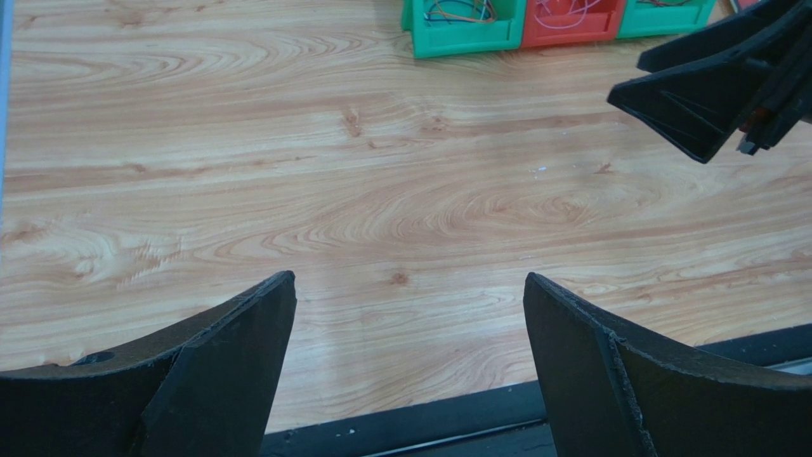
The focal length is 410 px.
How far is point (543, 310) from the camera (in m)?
0.13
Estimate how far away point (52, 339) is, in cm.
34.7
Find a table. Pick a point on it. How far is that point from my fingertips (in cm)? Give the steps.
Where the fingertips would meet: at (409, 285), depth ≈ 14.9 cm
Table: at (286, 143), depth ≈ 41.8 cm
Ahead = object depth − fingertip depth = 41.8 − 14.9 = 26.9 cm
Right of the fingertips ≈ -12.7 cm
Down from the fingertips ≈ -11.0 cm
Straight-line distance = √(ahead² + right² + down²) = √(26.9² + (-12.7)² + (-11.0)²) = 31.7 cm
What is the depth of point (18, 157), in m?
0.38
